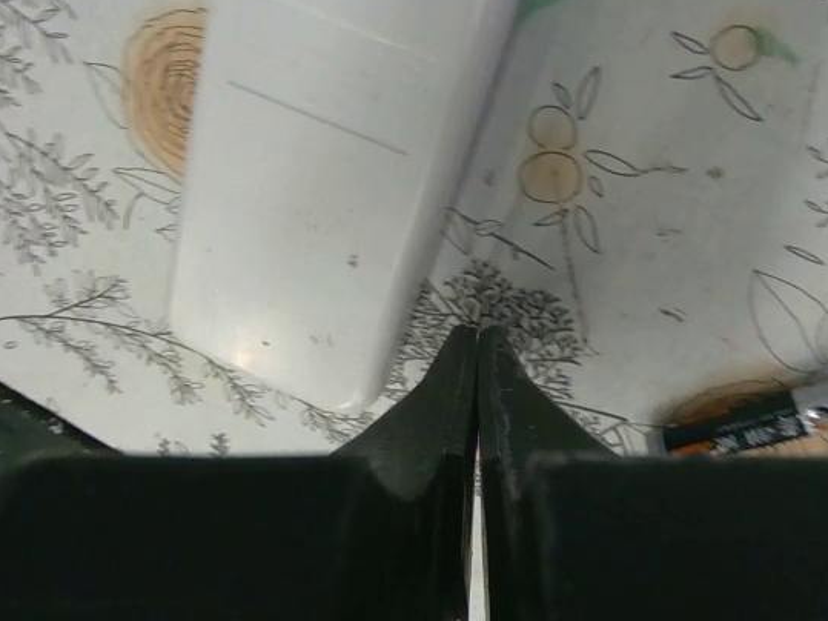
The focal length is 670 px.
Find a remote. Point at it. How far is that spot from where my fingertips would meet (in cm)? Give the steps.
Where the fingertips would meet: pixel (478, 341), depth: about 14.9 cm
Remote: pixel (332, 191), depth: about 12.9 cm
Ahead = object depth - fingertip depth = 12.9 - 14.9 = -2.0 cm
Right of the fingertips: about -2.8 cm
Down from the fingertips: about -3.1 cm
Straight-line distance = sqrt(ahead^2 + right^2 + down^2) = sqrt((-2.0)^2 + (-2.8)^2 + (-3.1)^2) = 4.6 cm
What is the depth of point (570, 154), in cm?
13.3
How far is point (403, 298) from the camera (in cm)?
13.6
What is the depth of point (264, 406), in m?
0.18
